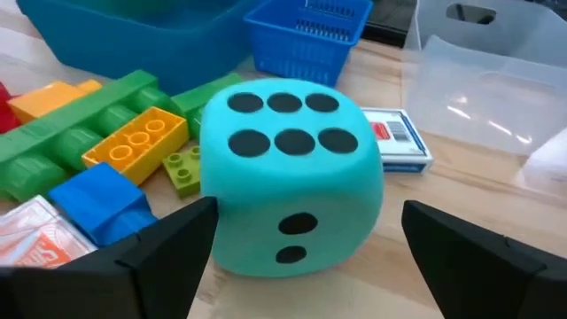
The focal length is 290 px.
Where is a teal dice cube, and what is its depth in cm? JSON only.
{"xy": [292, 177], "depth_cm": 10.5}
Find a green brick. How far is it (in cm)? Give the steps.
Position in the image: (182, 164)
Endpoints: (180, 153), (194, 193)
Size in pixels = √((194 − 180)² + (193 − 153)²) = 42 px
Physical size ≈ 3.0 cm
Distance = focal length × physical size ÷ size in pixels = 290 × 3.0 ÷ 42 = 20.7 cm
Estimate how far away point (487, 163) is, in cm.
24.4
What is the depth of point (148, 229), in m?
0.076
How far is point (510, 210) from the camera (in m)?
0.210
